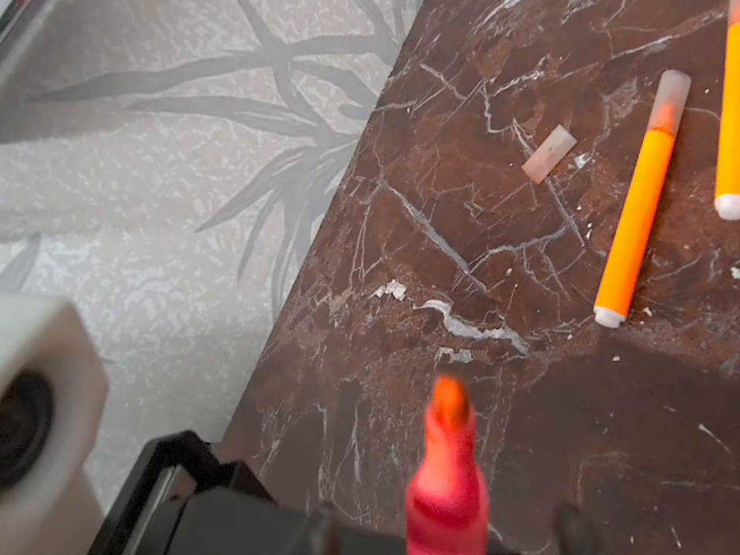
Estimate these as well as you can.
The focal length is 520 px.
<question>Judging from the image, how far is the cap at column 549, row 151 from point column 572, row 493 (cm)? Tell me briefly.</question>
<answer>Roughly 18.7 cm in a straight line.</answer>
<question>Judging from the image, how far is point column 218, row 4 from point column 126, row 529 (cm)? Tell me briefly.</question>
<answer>Roughly 59.6 cm in a straight line.</answer>
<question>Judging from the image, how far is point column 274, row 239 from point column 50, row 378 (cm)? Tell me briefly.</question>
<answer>Roughly 59.0 cm in a straight line.</answer>
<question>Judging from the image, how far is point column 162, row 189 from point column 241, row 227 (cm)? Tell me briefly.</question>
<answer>Roughly 9.5 cm in a straight line.</answer>
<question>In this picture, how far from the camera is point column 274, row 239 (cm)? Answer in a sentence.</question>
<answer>Point column 274, row 239 sits about 67.9 cm away.</answer>
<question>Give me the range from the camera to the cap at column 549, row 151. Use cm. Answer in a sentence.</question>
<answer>The depth is 31.5 cm.</answer>
